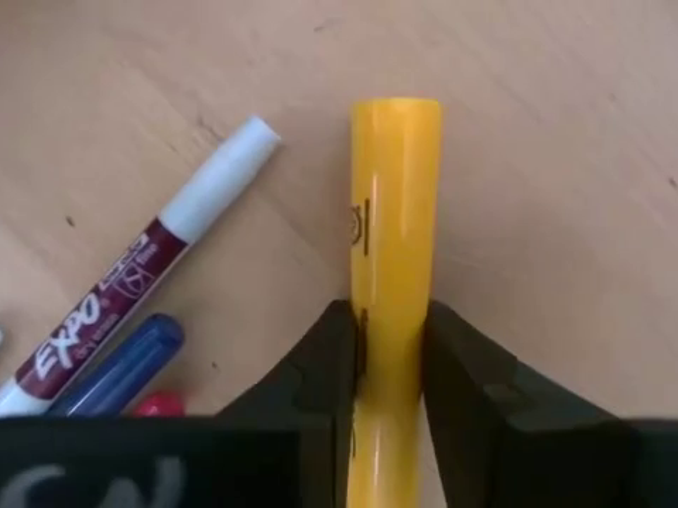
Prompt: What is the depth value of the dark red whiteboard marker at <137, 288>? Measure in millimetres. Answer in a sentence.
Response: From the lens, the dark red whiteboard marker at <137, 288> is about 109mm away.

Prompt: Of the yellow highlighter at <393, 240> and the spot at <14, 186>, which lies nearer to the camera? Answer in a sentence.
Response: Checking the yellow highlighter at <393, 240> against the spot at <14, 186>, the one with less depth is the yellow highlighter at <393, 240>.

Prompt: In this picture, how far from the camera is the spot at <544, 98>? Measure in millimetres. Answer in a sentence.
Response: The spot at <544, 98> lies at roughly 114mm from the camera.

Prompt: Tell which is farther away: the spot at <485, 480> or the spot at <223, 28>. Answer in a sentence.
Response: Ranking the spot at <485, 480> and the spot at <223, 28> by depth, the farther comes out as the spot at <223, 28>.

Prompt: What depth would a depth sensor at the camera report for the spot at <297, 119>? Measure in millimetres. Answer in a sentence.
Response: The spot at <297, 119> is at a depth of 113mm.

